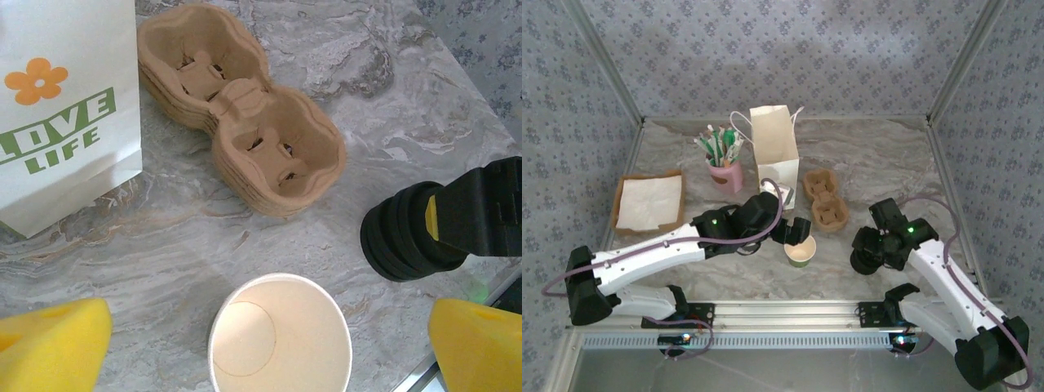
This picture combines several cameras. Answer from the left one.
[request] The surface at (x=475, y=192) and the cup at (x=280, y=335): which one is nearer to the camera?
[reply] The surface at (x=475, y=192)
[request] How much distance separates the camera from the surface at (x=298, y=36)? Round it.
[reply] Around 43 centimetres
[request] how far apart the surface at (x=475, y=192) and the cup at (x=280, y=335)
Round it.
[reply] Around 19 centimetres
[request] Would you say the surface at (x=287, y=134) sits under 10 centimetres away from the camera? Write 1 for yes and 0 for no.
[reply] 0
